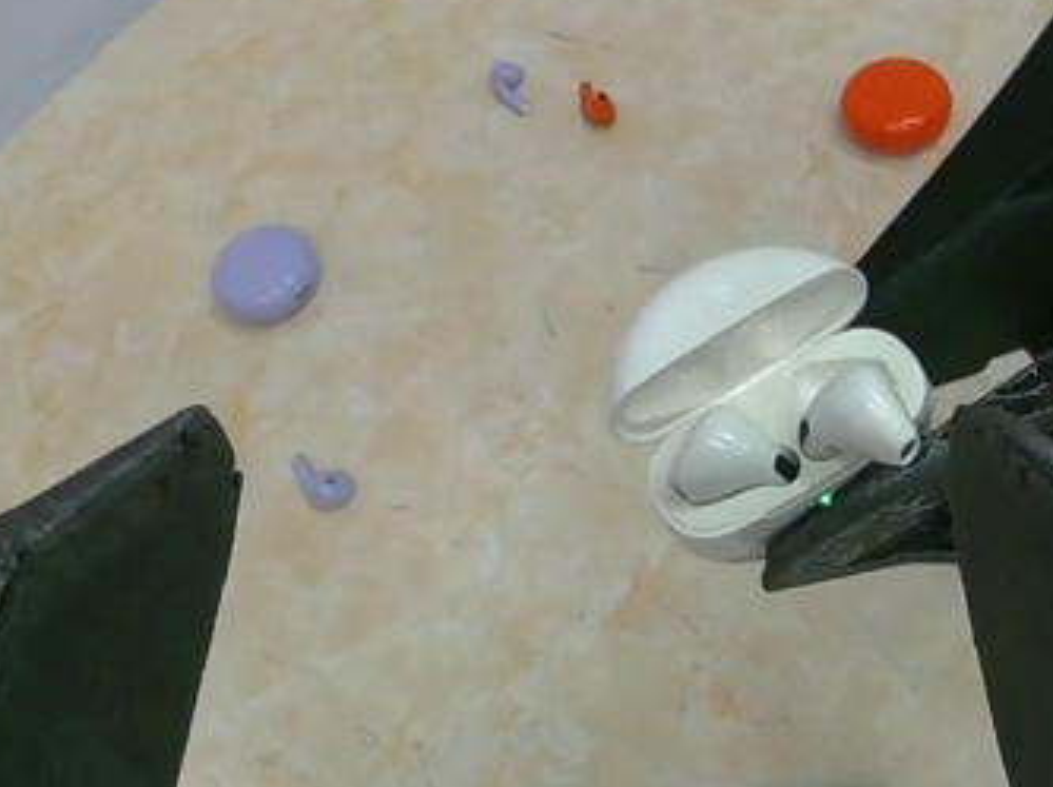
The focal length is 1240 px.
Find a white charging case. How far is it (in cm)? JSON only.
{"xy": [741, 330], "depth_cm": 19.2}
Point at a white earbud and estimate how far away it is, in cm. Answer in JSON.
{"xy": [728, 456], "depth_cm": 19.2}
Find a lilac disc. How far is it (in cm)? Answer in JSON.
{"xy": [264, 279], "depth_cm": 56.1}
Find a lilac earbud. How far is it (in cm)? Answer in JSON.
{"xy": [327, 488], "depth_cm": 50.5}
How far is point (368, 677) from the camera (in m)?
0.46
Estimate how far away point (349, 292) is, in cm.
57.1
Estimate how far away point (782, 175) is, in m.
0.56
